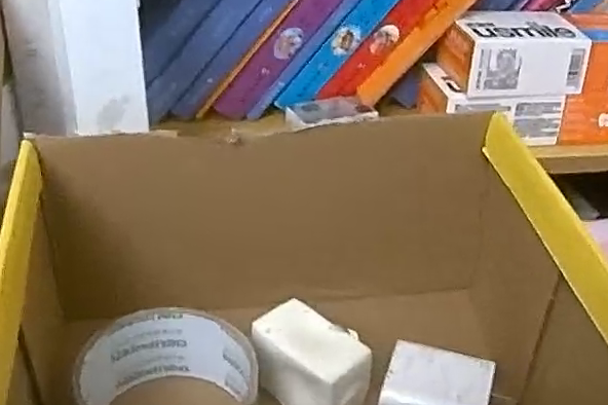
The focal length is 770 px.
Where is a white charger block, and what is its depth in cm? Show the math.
Position in the image: (315, 365)
Endpoints: (258, 319), (361, 404)
Size in the image = √((361 - 258)² + (404 - 319)²) = 134 px
True size ≈ 6.4 cm
Depth = focal length · true size / size in the image = 770 · 6.4 / 134 = 36.8 cm
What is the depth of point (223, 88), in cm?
50.4
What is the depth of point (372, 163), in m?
0.38
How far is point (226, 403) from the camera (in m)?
0.37
